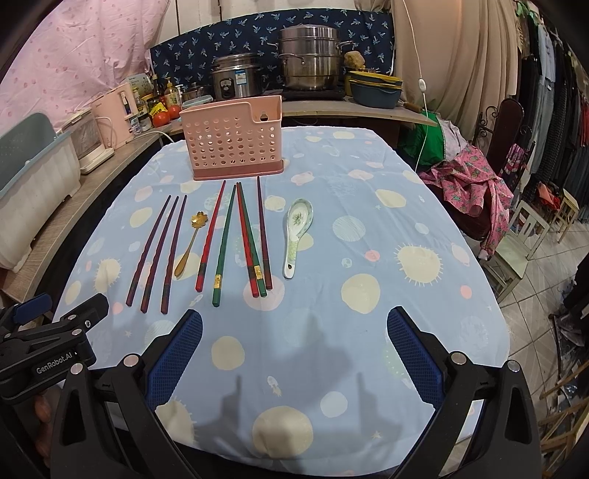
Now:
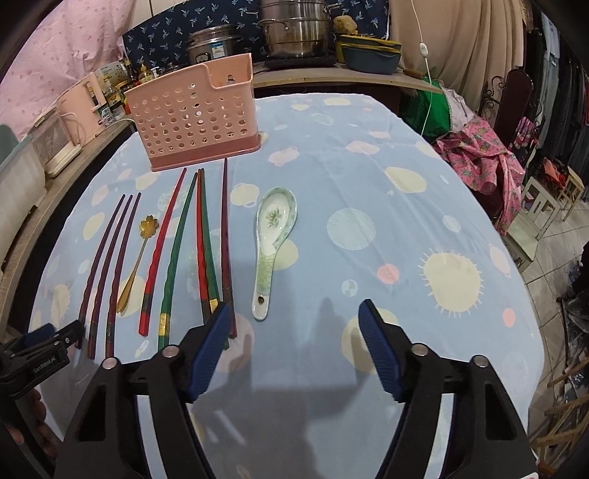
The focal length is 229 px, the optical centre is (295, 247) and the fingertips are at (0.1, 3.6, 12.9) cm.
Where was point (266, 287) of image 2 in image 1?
[293, 259]
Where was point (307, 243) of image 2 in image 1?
[319, 235]
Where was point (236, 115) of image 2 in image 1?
[268, 144]
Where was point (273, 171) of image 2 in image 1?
[295, 188]
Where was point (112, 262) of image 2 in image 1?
[166, 243]
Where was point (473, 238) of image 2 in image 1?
[438, 239]
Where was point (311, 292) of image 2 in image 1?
[322, 263]
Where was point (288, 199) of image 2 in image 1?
[307, 207]
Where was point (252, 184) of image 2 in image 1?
[280, 196]
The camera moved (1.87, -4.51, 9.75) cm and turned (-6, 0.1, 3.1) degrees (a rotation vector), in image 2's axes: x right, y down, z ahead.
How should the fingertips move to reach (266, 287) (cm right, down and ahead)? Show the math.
Match in image 1: (293, 259)
Lens distortion: small
With the camera's turn undone = (293, 259) rotated by (6, -0.1, -3.1) degrees = (293, 235)
Shift in y = 235 − 287 = -52 px
Pixels from centre = 235 − 247 = -12 px
Depth = (focal length × move down − pixels from centre × move ahead) ÷ shift = (229 × (-4.51) − (-12) × 9.75) ÷ (-52) = (-1032.79 − (-117)) ÷ (-52) = -915.79 ÷ (-52) = 17.6 cm
Right of the camera = (x − centre x) × depth ÷ focal length = (266 − 295) × 17.6 ÷ 229 = -2.2 cm
Down from the camera = (y − centre y) × depth ÷ focal length = (287 − 247) × 17.6 ÷ 229 = 3.1 cm
Offset = (right, down, depth) − fingertips = (-2.2, 3.1, 17.6) − (0.1, 3.6, 12.9) = (-2.3, -0.5, 4.7) cm
Would the fingertips close on that exact spot? no
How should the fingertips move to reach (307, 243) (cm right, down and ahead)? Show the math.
Match in image 1: (319, 235)
Lens distortion: small
With the camera's turn undone = (319, 235) rotated by (6, -0.1, -3.1) degrees = (318, 209)
Shift in y = 209 − 243 = -34 px
Pixels from centre = 209 − 247 = -38 px
Depth = (focal length × move down − pixels from centre × move ahead) ÷ shift = (229 × (-4.51) − (-38) × 9.75) ÷ (-34) = (-1032.79 − (-370.5)) ÷ (-34) = -662.29 ÷ (-34) = 19.5 cm
Right of the camera = (x − centre x) × depth ÷ focal length = (307 − 295) × 19.5 ÷ 229 = 1.0 cm
Down from the camera = (y − centre y) × depth ÷ focal length = (243 − 247) × 19.5 ÷ 229 = -0.3 cm
Offset = (right, down, depth) − fingertips = (1.0, -0.3, 19.5) − (0.1, 3.6, 12.9) = (0.9, -3.9, 6.6) cm
Would the fingertips close on that exact spot? no
